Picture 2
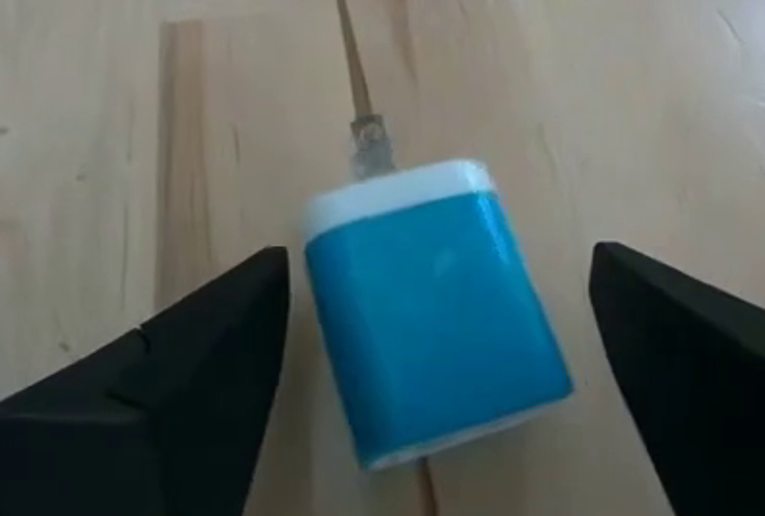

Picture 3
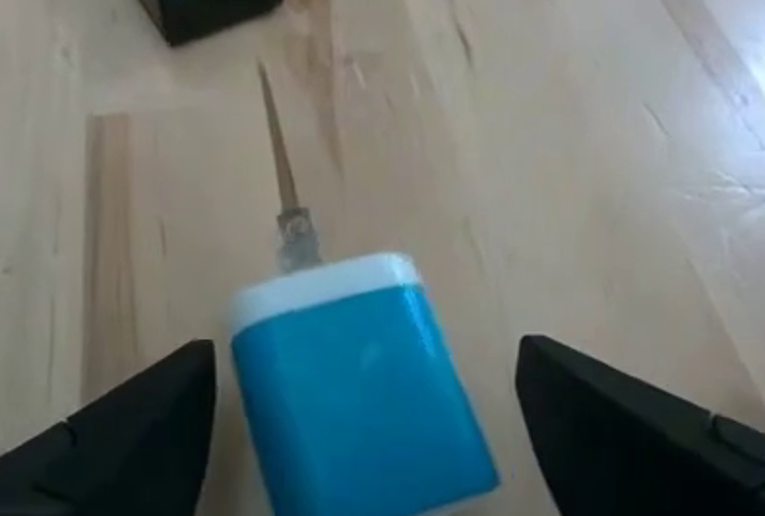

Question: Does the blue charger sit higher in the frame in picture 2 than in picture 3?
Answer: Yes

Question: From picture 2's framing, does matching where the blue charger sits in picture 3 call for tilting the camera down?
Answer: No

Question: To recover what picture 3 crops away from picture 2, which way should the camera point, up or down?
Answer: Down

